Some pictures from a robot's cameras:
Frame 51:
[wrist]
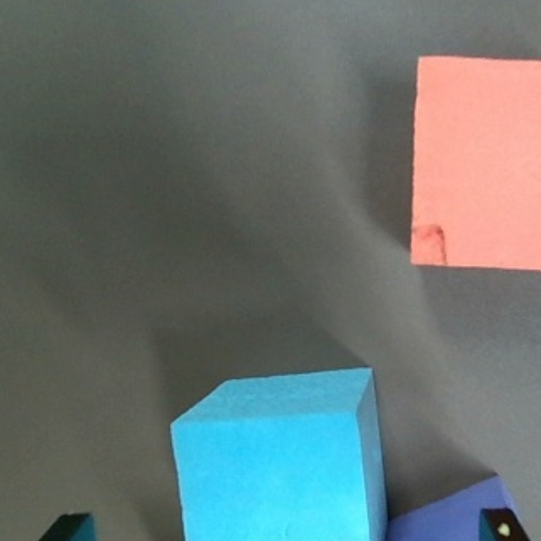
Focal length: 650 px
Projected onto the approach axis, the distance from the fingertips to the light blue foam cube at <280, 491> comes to 3.2 cm.
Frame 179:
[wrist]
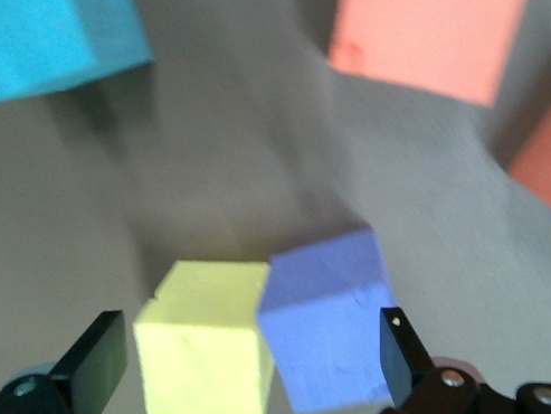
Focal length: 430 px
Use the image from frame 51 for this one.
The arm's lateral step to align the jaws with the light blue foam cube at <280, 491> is 0.5 cm to the left.
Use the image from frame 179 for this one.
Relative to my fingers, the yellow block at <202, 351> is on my left.
